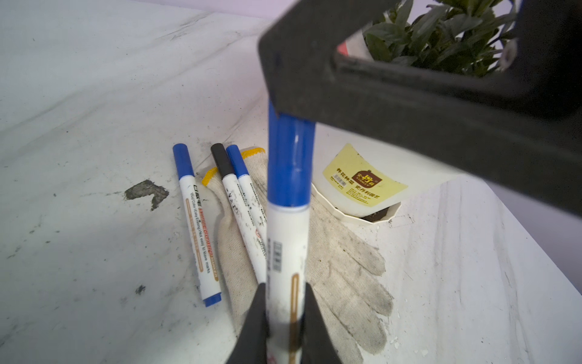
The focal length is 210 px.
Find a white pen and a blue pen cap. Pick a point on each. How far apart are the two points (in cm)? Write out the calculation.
White pen: pixel (251, 237), depth ≈ 17.6 cm
Blue pen cap: pixel (292, 133), depth ≈ 5.3 cm
Difference in the image plane ≈ 6.5 cm
Depth difference = 17.6 - 5.3 = 12.3 cm
Total distance = sqrt(difference in the image plane^2 + depth difference^2) = sqrt(6.5^2 + 12.3^2) = 13.9 cm
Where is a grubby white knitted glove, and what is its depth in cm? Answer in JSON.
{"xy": [344, 263], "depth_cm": 21.4}
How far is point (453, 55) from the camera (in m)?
0.128
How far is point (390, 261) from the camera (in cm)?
24.6
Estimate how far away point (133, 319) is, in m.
0.141
